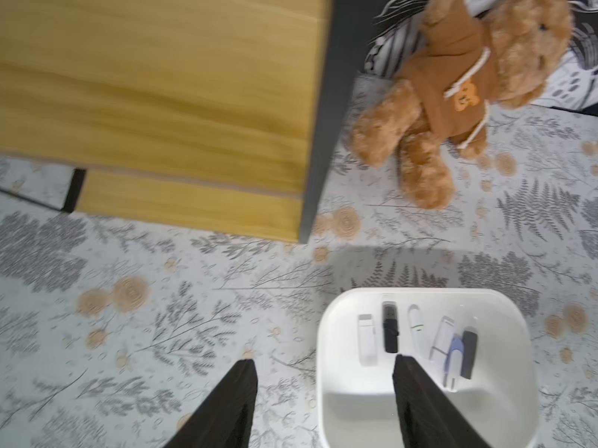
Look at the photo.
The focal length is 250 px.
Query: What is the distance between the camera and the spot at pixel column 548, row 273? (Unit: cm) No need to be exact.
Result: The camera is 35 centimetres from the spot at pixel column 548, row 273.
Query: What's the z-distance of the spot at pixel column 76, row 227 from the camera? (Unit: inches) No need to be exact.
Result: Roughly 13 inches from the viewpoint.
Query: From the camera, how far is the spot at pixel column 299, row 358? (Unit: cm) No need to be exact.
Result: Roughly 31 centimetres from the viewpoint.
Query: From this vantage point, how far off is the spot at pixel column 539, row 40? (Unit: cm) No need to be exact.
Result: Maybe 26 centimetres.
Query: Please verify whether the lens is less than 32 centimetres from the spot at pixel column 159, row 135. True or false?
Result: True.
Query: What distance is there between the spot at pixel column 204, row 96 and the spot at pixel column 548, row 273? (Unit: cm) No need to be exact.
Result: ~50 centimetres
